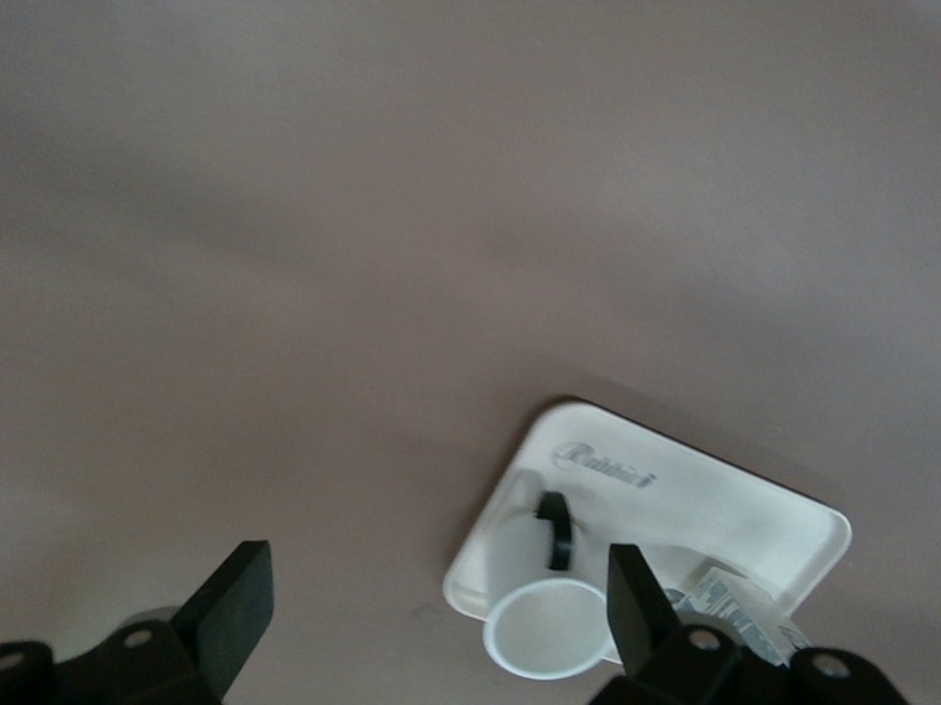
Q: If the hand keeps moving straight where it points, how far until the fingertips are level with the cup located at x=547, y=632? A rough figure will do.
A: 26 cm.
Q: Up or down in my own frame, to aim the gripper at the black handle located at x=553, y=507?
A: Down.
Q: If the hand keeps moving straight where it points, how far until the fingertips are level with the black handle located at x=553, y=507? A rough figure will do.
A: 24 cm.
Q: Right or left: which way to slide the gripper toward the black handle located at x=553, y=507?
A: Right.
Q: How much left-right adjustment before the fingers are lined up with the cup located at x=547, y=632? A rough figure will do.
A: Right by 7 cm.
